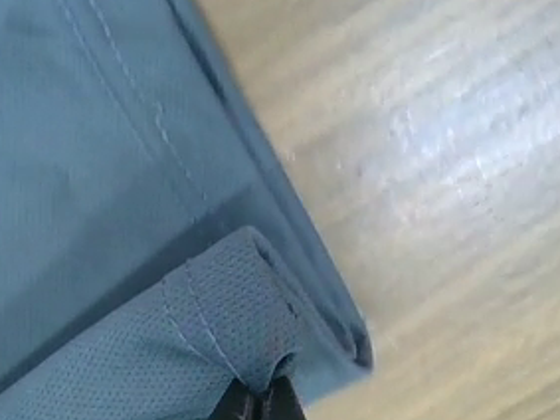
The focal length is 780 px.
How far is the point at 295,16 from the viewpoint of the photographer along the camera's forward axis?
0.578 feet

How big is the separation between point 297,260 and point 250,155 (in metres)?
0.028

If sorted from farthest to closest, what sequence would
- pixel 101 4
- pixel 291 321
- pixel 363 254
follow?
pixel 363 254 > pixel 101 4 > pixel 291 321

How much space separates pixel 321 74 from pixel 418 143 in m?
0.028

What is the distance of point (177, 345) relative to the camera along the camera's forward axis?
0.156 metres

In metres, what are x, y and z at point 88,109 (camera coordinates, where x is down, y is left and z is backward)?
(-0.022, 0.043, -0.180)

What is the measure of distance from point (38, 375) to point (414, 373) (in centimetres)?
9.6

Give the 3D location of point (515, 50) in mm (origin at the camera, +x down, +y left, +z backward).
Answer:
(-36, -54, -180)

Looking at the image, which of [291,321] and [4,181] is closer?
[291,321]

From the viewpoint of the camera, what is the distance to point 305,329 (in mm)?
168

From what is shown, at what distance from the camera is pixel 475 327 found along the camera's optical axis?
0.201m

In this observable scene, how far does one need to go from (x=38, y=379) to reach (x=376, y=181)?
3.60 inches

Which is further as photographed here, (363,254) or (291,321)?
(363,254)

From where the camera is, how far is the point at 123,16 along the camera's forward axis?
0.571 feet

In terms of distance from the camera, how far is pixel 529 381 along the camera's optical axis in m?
0.207

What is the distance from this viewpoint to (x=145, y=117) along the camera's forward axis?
0.181m

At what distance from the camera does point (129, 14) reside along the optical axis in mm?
174

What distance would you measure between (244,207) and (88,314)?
4.8 cm

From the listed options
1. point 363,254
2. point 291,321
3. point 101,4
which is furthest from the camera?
point 363,254

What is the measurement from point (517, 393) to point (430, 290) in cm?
4.1

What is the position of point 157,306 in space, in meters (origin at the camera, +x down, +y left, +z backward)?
(0.020, 0.025, -0.157)

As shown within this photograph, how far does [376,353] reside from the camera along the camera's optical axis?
0.664 feet
